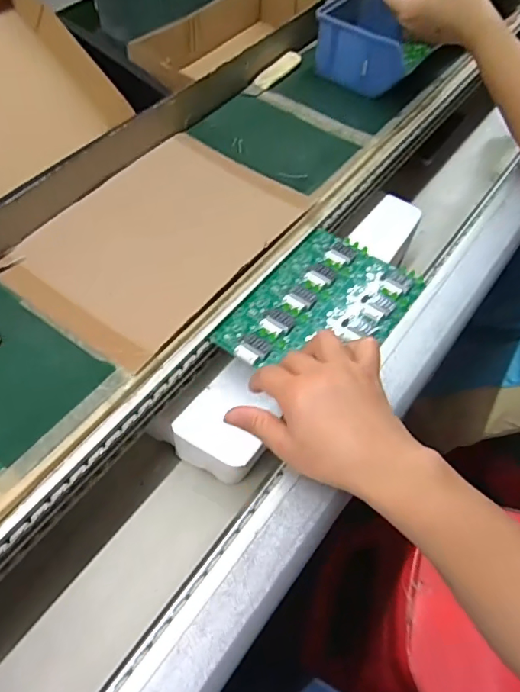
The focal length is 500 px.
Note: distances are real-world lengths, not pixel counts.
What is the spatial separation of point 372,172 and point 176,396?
363 millimetres

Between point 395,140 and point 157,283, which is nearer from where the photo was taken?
point 157,283

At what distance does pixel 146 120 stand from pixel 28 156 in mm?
145

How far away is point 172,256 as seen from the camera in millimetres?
496

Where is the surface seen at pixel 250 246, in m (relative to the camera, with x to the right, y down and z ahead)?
(-0.012, -0.092, 0.501)

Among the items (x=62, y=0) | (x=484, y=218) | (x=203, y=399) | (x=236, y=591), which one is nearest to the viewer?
(x=236, y=591)

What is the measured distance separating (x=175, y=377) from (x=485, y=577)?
274 mm

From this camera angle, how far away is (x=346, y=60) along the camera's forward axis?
0.685 metres

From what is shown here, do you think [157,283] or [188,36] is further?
[188,36]

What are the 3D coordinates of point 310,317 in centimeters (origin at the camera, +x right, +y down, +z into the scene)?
(4.5, -2.3, 47.7)

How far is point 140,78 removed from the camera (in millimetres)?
653

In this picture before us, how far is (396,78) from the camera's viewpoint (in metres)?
0.668

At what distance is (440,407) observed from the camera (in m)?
0.833

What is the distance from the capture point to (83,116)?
658mm

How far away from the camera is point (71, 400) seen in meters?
0.393

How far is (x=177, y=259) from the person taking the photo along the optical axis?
1.623ft

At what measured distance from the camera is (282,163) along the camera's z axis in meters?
0.607

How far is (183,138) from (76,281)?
226 mm

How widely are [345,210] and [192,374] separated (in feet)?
0.891

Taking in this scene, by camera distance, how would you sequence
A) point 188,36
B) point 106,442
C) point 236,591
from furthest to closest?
point 188,36 → point 106,442 → point 236,591

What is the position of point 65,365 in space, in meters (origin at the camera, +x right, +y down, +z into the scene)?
(-0.164, 0.019, 0.410)

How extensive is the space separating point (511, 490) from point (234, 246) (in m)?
0.993

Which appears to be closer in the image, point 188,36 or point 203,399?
point 203,399
